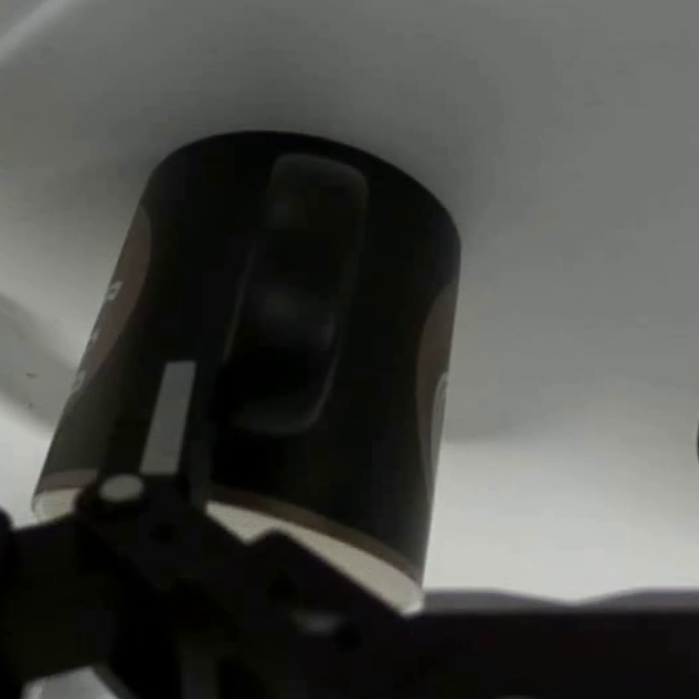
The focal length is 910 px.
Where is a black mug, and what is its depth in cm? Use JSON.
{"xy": [261, 379], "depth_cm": 16.9}
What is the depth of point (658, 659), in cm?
8.1
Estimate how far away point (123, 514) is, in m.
0.111
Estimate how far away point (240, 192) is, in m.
0.204
